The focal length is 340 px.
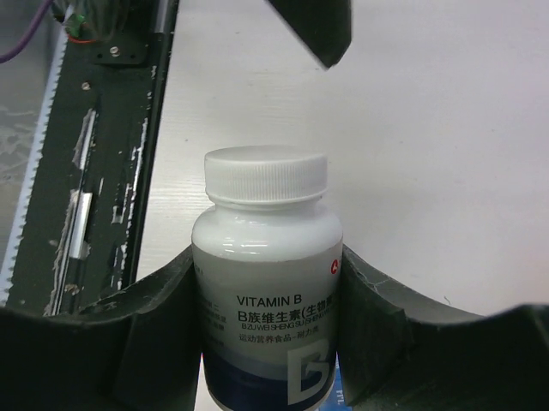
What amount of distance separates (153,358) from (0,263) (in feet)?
1.199

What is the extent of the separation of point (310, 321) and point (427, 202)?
0.285 metres

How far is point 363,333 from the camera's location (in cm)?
8.9

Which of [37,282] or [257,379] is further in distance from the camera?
[37,282]

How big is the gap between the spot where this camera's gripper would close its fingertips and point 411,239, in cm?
22.9

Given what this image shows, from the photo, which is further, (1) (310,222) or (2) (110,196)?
(2) (110,196)

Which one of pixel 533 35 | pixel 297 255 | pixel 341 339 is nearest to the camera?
pixel 297 255

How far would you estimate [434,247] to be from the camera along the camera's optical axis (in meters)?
0.329

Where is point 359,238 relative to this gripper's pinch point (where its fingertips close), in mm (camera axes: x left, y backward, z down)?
(-87, -184, 15)

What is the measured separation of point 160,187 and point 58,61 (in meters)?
0.210

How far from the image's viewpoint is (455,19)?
394mm

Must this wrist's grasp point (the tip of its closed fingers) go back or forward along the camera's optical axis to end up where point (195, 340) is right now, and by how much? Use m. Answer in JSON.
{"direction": "back", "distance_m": 0.037}

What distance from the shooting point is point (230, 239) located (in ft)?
0.304

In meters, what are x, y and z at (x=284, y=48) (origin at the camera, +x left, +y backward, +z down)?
(-0.012, -0.393, -0.187)

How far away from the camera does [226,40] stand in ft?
1.310

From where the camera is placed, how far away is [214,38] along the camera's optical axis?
1.314ft

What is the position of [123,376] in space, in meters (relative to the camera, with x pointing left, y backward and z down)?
(0.029, -0.063, 0.032)

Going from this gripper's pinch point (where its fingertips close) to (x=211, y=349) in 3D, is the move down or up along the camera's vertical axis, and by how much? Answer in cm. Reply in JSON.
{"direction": "down", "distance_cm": 2.9}

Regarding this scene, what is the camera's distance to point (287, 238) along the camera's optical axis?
0.298 feet

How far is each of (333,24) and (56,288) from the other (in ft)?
1.138

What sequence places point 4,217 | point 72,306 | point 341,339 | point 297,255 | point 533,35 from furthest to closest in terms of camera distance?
1. point 533,35
2. point 4,217
3. point 72,306
4. point 341,339
5. point 297,255

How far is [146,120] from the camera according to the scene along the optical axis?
0.374 meters

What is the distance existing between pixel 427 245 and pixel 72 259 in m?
0.357

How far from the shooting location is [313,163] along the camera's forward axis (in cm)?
9.2

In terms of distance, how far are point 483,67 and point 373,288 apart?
15.74 inches

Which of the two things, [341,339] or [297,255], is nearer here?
[297,255]

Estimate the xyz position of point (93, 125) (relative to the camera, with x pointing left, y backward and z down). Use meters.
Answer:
(0.202, -0.371, -0.091)
